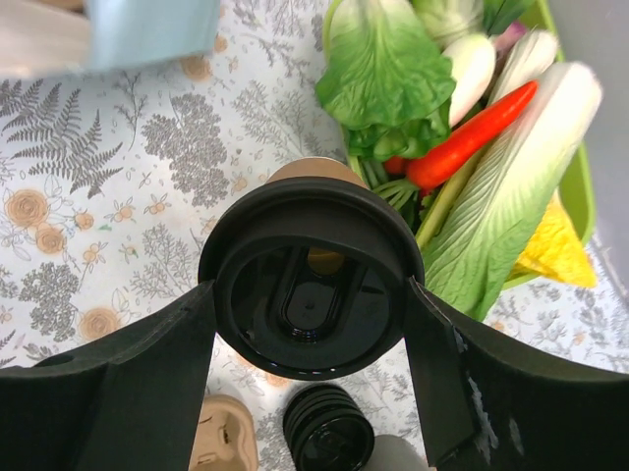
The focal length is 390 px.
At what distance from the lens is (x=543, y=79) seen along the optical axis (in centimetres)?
35.9

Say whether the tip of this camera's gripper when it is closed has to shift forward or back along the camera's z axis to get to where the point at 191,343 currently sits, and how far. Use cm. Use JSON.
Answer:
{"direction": "back", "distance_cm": 3.7}

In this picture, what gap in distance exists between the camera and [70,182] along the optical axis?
415mm

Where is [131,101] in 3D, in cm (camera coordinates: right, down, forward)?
(-20.5, -15.5, 42.8)

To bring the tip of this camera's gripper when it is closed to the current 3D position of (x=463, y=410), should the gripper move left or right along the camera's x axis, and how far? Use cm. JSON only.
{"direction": "right", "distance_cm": 3.5}

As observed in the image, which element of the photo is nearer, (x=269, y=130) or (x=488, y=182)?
(x=488, y=182)

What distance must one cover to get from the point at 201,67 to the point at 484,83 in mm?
308

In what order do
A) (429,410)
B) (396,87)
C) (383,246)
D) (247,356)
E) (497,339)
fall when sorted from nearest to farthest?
1. (497,339)
2. (429,410)
3. (383,246)
4. (247,356)
5. (396,87)

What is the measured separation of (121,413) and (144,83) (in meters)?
0.44

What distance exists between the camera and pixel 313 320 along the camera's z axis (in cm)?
15.0

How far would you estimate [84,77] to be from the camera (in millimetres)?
420

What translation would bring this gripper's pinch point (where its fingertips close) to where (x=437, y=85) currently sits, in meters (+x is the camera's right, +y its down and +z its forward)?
(0.105, -0.149, 0.173)

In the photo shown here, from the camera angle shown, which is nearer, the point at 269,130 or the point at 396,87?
the point at 396,87

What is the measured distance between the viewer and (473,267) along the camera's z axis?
0.35m

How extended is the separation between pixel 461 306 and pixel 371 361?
23.1 cm

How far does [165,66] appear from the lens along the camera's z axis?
1.428 feet

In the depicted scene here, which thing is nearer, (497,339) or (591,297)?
(497,339)

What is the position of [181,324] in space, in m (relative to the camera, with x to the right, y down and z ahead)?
(-0.036, 0.023, 0.105)

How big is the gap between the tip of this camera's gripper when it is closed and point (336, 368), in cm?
3.7

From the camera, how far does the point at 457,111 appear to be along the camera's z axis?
379mm

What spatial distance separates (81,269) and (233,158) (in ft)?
0.68

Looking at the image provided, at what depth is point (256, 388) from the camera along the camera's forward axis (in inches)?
17.82

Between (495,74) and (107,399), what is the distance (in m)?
0.46

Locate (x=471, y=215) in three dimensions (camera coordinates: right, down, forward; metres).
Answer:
(0.145, -0.023, 0.357)

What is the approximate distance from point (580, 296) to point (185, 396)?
599 mm

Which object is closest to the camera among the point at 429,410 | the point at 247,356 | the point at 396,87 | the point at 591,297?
the point at 429,410

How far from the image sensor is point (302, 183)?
135 mm
